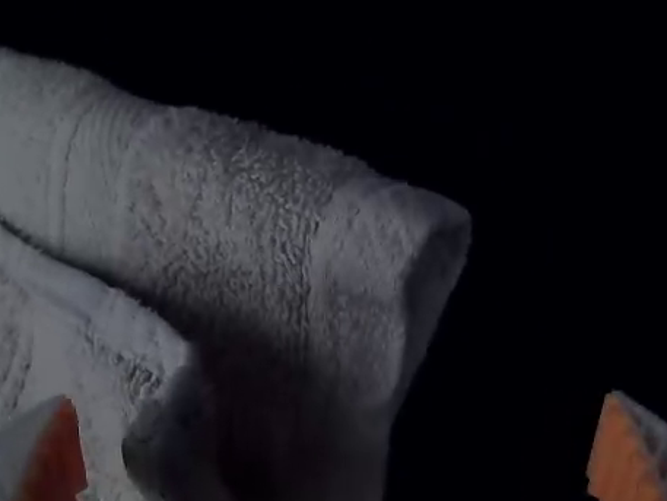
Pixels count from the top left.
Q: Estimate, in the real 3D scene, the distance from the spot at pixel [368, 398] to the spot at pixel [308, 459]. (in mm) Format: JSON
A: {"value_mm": 18}
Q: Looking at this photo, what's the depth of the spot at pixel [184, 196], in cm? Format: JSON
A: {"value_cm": 15.4}
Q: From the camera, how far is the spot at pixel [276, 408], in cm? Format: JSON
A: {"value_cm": 14.8}
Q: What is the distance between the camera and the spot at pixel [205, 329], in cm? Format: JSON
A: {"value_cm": 15.4}
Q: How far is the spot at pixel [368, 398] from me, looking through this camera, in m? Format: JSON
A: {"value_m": 0.140}
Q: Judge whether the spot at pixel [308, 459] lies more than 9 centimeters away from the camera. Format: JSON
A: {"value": true}
